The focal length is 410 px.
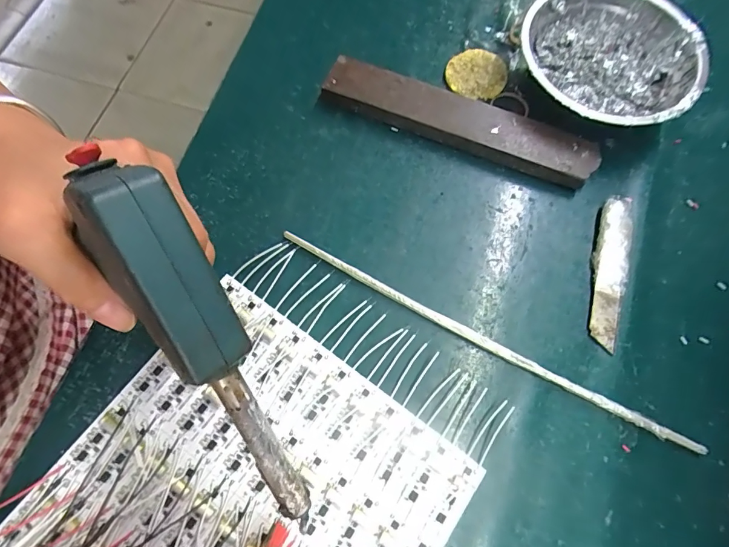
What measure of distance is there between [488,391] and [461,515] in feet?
0.228

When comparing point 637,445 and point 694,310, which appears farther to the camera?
point 694,310

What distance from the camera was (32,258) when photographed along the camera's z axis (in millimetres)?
172

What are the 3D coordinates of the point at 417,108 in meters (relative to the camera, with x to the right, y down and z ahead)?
(0.037, -0.117, 0.289)

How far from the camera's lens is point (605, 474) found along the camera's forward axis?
0.764ft

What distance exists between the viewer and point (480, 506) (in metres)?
0.226

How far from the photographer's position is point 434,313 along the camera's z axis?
25.5 cm

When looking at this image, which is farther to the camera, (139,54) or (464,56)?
(139,54)

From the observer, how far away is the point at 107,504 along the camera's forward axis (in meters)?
0.221

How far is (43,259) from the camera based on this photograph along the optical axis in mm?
173

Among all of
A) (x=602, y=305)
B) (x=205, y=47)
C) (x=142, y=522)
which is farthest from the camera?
(x=205, y=47)

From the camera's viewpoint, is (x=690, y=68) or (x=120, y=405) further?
(x=690, y=68)

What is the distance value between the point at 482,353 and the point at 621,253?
0.113 m

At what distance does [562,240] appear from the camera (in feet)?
0.906

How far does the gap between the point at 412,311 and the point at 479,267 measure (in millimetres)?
54

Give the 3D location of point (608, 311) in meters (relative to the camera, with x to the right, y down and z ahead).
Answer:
(0.154, 0.024, 0.257)

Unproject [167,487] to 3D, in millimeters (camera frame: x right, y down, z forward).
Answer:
(-105, 115, 220)

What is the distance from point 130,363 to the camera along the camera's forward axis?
0.812 feet

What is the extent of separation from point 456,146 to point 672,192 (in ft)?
0.499

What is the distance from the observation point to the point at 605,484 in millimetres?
231

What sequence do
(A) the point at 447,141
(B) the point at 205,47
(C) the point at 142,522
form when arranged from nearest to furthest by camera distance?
(C) the point at 142,522 → (A) the point at 447,141 → (B) the point at 205,47

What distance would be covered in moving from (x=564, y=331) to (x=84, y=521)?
0.956 feet

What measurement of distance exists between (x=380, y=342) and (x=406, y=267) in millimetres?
54
